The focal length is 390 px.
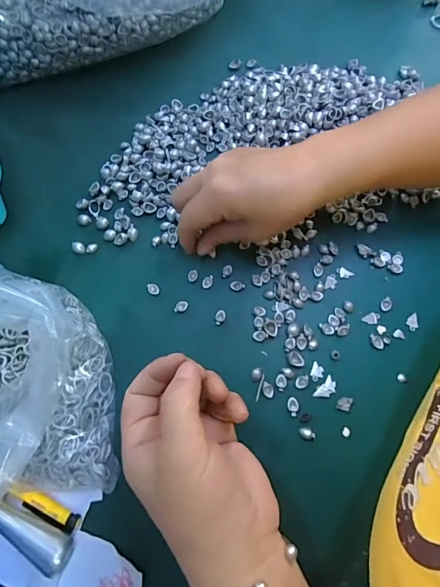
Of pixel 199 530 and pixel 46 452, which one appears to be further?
pixel 46 452

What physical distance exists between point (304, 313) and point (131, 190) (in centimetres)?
18.9

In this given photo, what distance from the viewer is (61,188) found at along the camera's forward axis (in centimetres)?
35.1

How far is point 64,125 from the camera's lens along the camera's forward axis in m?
0.37

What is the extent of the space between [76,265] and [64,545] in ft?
0.63

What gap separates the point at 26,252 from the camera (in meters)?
0.34

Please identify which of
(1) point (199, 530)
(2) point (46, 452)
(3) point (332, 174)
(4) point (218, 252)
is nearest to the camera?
(1) point (199, 530)

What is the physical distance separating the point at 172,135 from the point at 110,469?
284 mm

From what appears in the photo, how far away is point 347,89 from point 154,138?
0.19 metres

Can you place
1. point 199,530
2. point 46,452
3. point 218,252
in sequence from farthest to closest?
point 218,252 > point 46,452 > point 199,530

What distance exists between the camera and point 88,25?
0.34m

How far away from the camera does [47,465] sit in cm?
28.6

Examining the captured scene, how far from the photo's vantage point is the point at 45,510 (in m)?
0.28

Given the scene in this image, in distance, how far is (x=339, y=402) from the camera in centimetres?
30.0

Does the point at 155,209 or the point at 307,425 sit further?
the point at 155,209

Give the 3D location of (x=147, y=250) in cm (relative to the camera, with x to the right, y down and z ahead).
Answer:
(-6.4, -4.3, 33.5)

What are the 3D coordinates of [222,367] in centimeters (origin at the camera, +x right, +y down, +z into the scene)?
(0.1, 5.0, 31.1)

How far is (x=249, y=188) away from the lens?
10.13 inches

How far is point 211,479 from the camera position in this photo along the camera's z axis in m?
0.21

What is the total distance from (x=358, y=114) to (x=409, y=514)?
30.6 cm

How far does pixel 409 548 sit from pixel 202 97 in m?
0.38

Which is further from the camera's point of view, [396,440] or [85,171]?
[85,171]

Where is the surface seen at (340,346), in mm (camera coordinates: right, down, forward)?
(91, 34, 310)
